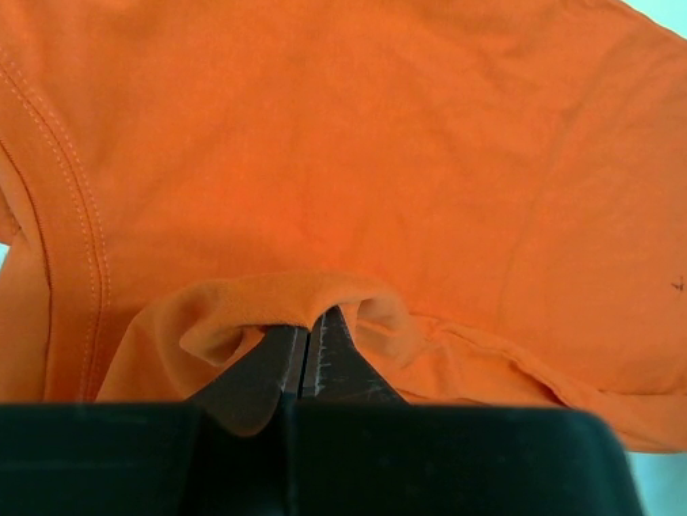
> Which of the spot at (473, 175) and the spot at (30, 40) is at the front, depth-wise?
The spot at (30, 40)
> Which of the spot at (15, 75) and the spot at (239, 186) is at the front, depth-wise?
The spot at (15, 75)
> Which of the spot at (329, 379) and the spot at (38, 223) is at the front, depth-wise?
The spot at (329, 379)
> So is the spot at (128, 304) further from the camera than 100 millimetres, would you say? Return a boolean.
True
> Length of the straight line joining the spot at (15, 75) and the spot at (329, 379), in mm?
Roughly 172 millimetres
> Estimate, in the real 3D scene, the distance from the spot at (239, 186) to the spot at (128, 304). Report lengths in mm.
Roughly 69 millimetres
